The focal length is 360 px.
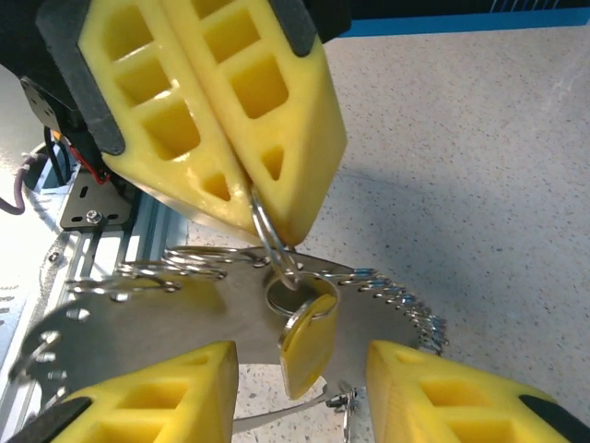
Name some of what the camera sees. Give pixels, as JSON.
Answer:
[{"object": "short chain", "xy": [406, 307]}, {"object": "keyring", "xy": [265, 232]}, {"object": "yellow-headed key", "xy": [312, 333]}, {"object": "flat metal tag", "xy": [139, 323]}]

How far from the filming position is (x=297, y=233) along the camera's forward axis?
7.4cm

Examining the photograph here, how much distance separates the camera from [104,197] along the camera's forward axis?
0.367 meters

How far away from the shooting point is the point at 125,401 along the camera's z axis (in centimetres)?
6.6

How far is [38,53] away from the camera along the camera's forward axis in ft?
0.320

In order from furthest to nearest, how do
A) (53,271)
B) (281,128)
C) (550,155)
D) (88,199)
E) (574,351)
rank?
1. (550,155)
2. (88,199)
3. (53,271)
4. (574,351)
5. (281,128)

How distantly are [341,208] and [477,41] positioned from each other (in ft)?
1.300

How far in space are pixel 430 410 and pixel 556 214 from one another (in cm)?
38.7

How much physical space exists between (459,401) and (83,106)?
98mm

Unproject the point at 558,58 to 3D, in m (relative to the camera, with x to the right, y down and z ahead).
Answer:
(0.381, -0.242, 0.520)

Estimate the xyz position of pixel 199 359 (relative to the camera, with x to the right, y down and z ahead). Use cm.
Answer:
(-2.2, 3.0, 8.1)

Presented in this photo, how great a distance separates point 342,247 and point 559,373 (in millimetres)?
195

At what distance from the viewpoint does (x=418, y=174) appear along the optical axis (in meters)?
0.393

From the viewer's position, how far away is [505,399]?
6.2 centimetres

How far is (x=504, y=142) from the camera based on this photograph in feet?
1.377

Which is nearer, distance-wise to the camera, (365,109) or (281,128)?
(281,128)

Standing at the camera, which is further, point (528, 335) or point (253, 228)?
point (528, 335)

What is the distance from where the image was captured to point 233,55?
7.3cm
